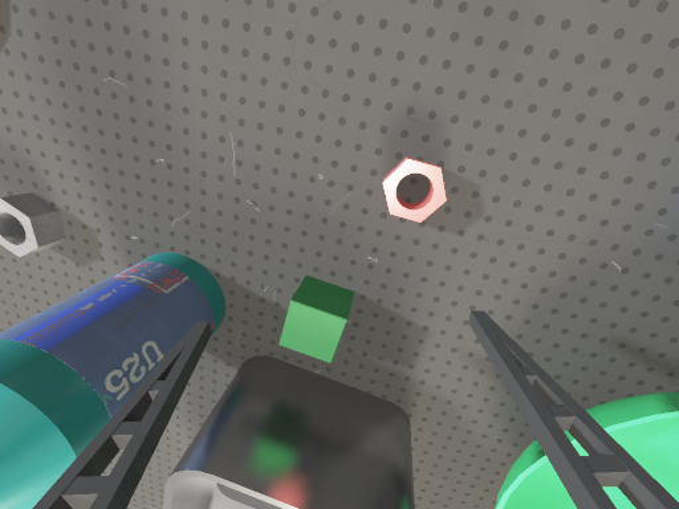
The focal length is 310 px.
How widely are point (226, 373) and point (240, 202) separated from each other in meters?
0.128

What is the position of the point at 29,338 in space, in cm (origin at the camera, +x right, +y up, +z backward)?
(-11.2, -3.1, -11.1)

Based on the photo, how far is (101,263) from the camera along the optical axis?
20.1cm

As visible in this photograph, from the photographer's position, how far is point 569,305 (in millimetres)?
160

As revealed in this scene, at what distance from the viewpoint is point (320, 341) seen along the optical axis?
158 mm

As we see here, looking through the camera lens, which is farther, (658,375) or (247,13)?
(658,375)

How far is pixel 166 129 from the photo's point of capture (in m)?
0.160

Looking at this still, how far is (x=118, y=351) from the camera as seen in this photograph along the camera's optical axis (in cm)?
12.5

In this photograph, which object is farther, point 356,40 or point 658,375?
point 658,375

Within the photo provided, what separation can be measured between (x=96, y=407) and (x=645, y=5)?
0.821ft

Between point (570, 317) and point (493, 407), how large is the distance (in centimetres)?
7.4

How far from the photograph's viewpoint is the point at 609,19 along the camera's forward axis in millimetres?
116

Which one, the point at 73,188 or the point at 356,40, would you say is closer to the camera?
the point at 356,40

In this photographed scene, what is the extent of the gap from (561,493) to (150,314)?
0.907 ft

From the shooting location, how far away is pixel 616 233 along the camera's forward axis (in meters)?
0.143

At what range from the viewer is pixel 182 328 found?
0.156 meters

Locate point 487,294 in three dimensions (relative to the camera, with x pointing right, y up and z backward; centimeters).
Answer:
(8.0, -2.2, -16.5)
